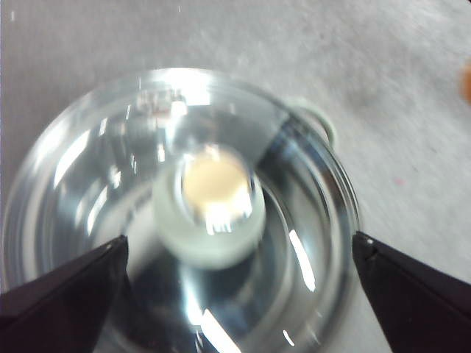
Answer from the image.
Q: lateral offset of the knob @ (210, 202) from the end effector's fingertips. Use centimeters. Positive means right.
-1.7
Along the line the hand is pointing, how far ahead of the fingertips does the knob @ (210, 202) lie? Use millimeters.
51
